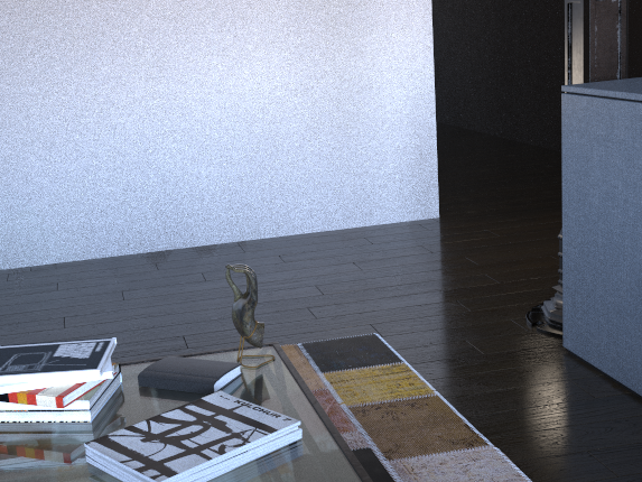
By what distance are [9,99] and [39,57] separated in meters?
0.25

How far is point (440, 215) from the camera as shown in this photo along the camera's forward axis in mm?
5410

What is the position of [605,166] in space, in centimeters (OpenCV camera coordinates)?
(79, -21, 288)

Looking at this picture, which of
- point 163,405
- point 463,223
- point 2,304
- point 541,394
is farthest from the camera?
point 463,223

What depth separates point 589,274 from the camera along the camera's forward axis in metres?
3.04

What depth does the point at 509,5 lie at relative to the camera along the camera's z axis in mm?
7781

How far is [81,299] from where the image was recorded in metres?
4.21

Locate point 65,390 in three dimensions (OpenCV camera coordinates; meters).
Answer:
(-0.48, 0.28, 1.82)

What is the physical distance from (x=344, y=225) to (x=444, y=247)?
27.6 inches

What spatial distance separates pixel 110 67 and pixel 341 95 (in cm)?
117

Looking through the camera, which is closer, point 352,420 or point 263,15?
point 352,420

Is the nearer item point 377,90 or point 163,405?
point 163,405

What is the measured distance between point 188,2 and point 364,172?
4.08ft

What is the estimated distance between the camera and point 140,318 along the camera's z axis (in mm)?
3884

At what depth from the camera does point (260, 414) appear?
69.2 inches

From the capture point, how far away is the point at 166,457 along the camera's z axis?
1.60 metres

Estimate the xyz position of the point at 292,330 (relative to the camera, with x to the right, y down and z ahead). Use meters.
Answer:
(-0.10, 0.33, 3.63)

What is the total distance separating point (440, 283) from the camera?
4128 mm

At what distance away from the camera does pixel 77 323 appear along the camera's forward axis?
388 cm

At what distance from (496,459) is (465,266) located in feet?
6.27

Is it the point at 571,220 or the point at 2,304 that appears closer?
the point at 571,220

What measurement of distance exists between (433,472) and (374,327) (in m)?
1.19

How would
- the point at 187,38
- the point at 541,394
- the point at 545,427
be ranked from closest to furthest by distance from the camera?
the point at 545,427 → the point at 541,394 → the point at 187,38
